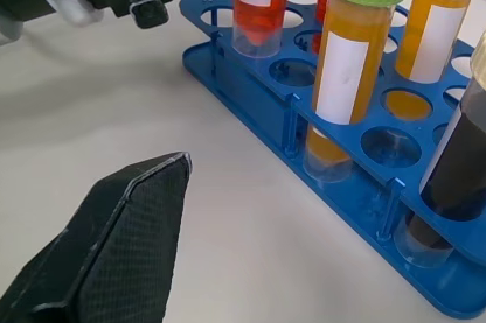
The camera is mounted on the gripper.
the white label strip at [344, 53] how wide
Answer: 1.7 centimeters
